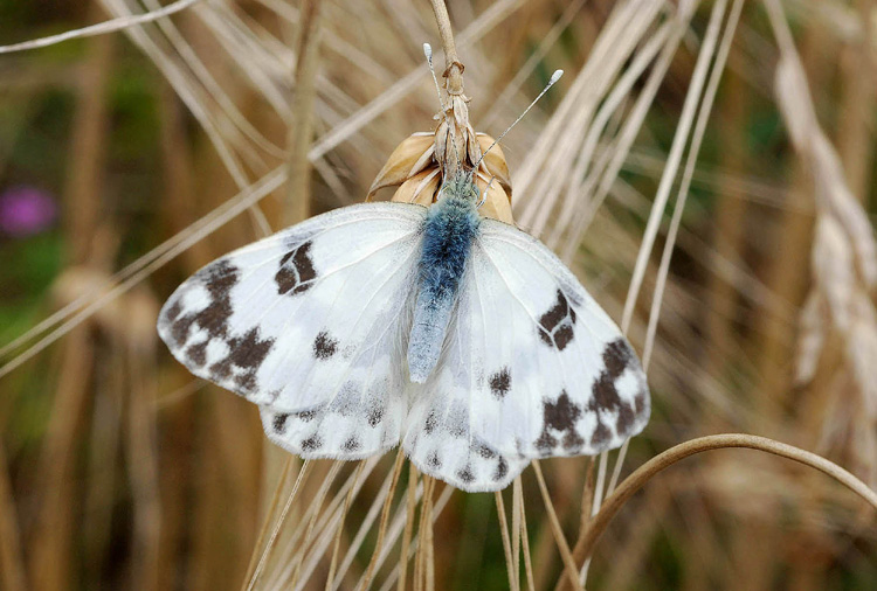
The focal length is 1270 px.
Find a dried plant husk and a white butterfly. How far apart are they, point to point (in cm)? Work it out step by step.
Dried plant husk: at (446, 160), depth: about 11.2 cm
White butterfly: at (414, 340), depth: about 12.0 cm
Gap across the image: about 1.6 cm
Depth gap = 12.0 - 11.2 = 0.8 cm
Straight-line distance = sqrt(gap across the image^2 + depth gap^2) = sqrt(1.6^2 + 0.8^2) = 1.8 cm
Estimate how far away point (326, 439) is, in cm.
11.0
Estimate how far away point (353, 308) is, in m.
0.12
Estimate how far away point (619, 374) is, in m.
0.11
